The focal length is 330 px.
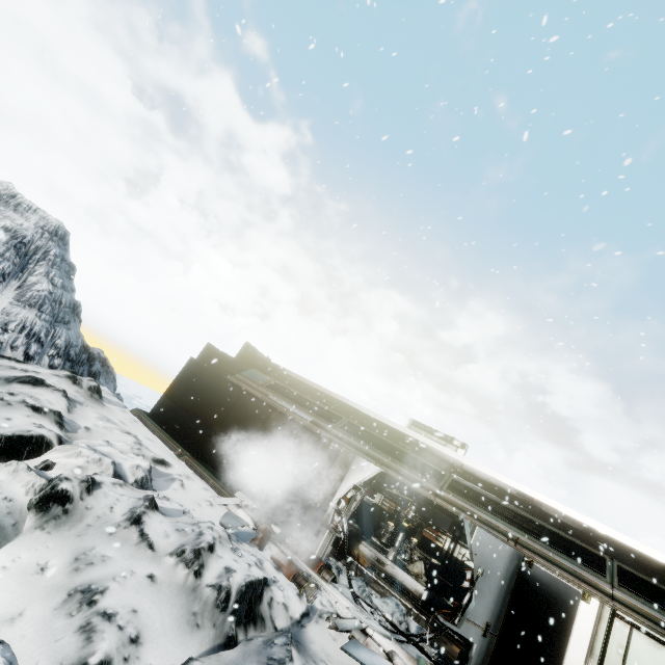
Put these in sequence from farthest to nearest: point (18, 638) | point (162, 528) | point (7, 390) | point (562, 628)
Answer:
point (7, 390)
point (562, 628)
point (162, 528)
point (18, 638)

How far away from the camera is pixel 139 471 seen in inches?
292

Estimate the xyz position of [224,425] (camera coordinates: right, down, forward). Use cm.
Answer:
(-376, 325, 1162)

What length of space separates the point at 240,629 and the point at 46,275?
548 inches

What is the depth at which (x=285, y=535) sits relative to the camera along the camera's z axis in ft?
27.6

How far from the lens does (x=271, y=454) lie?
34.0 feet

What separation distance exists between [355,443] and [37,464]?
7407mm

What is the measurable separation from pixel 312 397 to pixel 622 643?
10095 millimetres

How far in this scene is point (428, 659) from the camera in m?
6.74

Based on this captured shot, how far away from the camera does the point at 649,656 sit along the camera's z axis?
5727 mm

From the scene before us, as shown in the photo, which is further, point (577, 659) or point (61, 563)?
point (577, 659)

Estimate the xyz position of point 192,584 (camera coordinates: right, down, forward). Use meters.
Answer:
(-2.20, 3.96, 5.23)

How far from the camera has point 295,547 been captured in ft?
26.8

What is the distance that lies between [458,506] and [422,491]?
2.95ft

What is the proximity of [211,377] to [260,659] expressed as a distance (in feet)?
31.5

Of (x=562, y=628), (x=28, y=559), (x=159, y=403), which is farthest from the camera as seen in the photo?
(x=159, y=403)

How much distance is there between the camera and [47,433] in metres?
6.99

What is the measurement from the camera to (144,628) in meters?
4.39

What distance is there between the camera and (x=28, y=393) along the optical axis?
8695mm

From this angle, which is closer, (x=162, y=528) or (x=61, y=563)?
(x=61, y=563)

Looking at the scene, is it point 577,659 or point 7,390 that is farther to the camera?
point 7,390

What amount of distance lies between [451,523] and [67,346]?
17.4 meters

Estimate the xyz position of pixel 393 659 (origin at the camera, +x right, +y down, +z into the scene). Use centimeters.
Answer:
(112, 600, 610)
